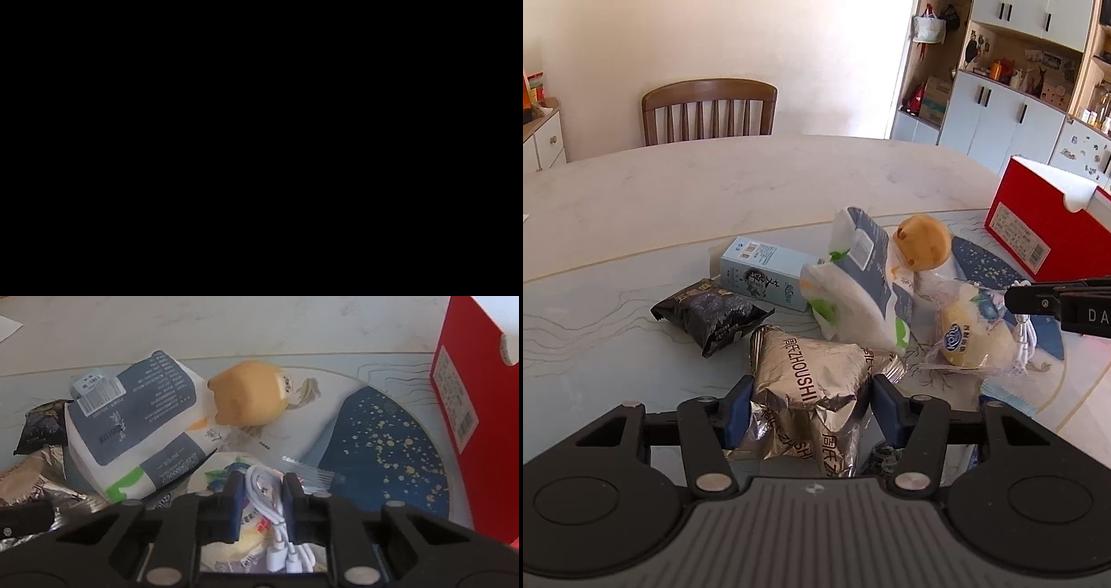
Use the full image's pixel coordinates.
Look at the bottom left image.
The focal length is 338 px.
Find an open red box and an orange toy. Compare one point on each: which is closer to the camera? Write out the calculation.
Open red box: pixel (493, 409), depth ≈ 19.0 cm
Orange toy: pixel (250, 397), depth ≈ 22.7 cm
Compare the depths: 19.0 < 22.7
Closer: open red box
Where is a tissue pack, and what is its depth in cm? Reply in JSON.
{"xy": [137, 427], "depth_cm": 21.3}
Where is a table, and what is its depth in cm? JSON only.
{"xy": [227, 309], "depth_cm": 42.9}
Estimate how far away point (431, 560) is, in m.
0.057
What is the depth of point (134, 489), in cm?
20.1
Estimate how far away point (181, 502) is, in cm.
9.0
